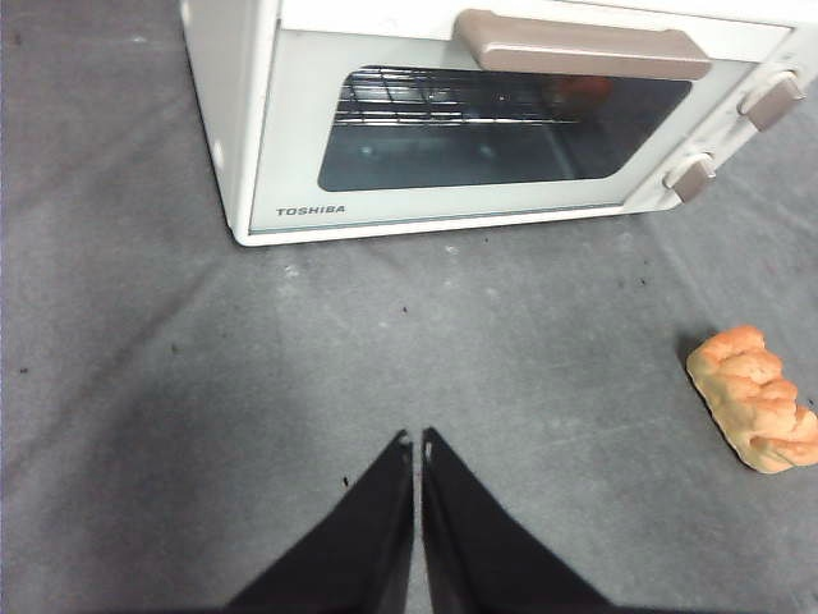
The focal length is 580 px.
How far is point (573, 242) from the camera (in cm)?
47.7
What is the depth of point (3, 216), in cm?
33.4
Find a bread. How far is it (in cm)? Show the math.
Position in the image: (771, 431)
Edge pixels: (720, 428), (790, 383)
Apparent size = sqrt((790 - 720)**2 + (428 - 383)**2) = 83 px
True size ~ 5.5 cm
Distance = focal length * true size / apparent size = 580 * 5.5 / 83 = 38.4 cm
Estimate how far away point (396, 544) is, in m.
0.086
